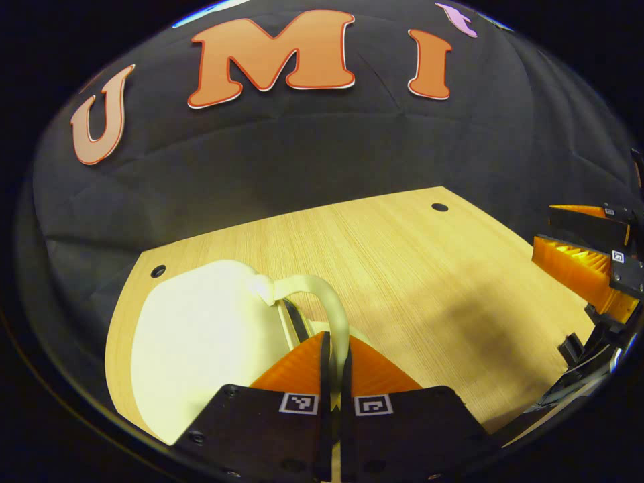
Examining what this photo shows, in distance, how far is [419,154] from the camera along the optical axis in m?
0.580

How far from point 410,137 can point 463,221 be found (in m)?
0.334

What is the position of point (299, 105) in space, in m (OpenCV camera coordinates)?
(-0.059, -0.359, 0.405)

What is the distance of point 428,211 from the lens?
0.613 metres

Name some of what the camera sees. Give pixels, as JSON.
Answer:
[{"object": "lid", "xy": [204, 335]}]

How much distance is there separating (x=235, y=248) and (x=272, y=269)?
0.528ft

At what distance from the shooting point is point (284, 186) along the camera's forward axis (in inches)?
22.16

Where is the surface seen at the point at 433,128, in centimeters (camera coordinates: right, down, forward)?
(33.6, -40.1, 51.1)

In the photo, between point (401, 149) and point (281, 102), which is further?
point (401, 149)

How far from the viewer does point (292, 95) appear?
380 millimetres

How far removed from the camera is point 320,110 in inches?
16.89

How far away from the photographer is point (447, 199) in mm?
671

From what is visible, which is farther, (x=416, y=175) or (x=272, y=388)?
(x=416, y=175)

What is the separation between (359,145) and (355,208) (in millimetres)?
225

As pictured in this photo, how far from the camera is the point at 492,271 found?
385 millimetres

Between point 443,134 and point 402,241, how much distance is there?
0.436m

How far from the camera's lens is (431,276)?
1.348 feet

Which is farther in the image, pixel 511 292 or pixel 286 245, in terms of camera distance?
pixel 286 245
